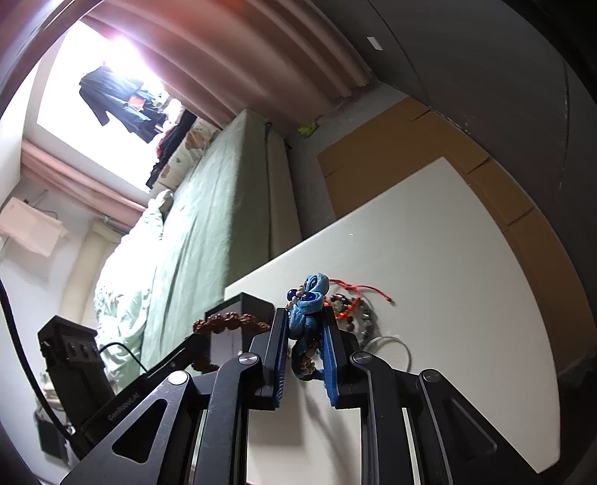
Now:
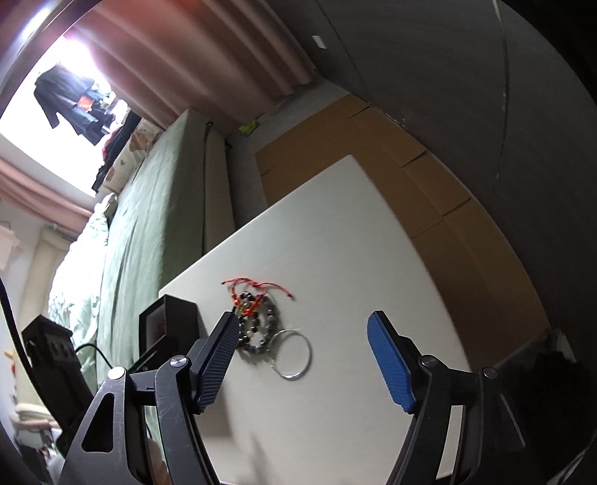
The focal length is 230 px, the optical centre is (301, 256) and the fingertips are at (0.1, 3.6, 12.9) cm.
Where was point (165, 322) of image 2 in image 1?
[239, 320]
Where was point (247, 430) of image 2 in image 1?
[322, 440]
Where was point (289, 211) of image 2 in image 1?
[379, 214]
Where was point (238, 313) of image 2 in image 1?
[330, 317]
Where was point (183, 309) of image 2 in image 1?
[260, 308]
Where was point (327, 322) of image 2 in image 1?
[429, 329]
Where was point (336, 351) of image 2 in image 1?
[437, 359]
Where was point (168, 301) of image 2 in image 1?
[244, 299]
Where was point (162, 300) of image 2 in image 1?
[238, 298]
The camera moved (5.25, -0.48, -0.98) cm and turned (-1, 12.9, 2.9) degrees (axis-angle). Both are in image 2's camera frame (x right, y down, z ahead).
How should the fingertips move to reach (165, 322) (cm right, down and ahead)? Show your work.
In image 1: (239, 320)
Lens distortion: too large to triangulate
Depth: about 26.2 cm
Right of the camera: about -18.5 cm
Down from the camera: about 8.9 cm
Offset = (right, down, depth) - fingertips = (-18.5, 8.9, 26.2) - (0.1, 3.6, 12.9) = (-18.6, 5.3, 13.3) cm
If I closed now, would that point be between the fingertips? no
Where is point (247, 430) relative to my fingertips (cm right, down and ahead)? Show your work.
In image 1: (322, 440)
Lens distortion: too large to triangulate
Depth: about 20.5 cm
Right of the camera: about -6.3 cm
Down from the camera: about 20.2 cm
Offset = (right, down, depth) - fingertips = (-6.3, 20.2, 20.5) - (0.1, 3.6, 12.9) = (-6.4, 16.6, 7.6) cm
If I closed now, would that point be between the fingertips? no
